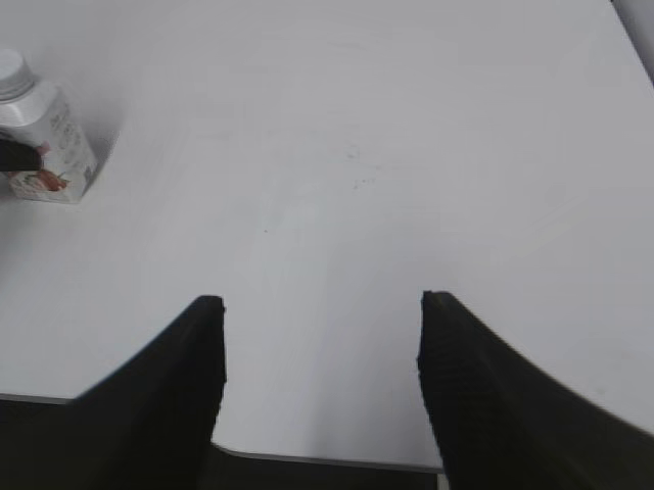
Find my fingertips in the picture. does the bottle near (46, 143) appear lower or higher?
Higher.

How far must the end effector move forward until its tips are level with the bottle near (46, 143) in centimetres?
About 29.2 cm.

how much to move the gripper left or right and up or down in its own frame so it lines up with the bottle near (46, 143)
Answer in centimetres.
Left: 21.1 cm, down: 3.1 cm.

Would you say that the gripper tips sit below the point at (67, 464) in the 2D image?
No.

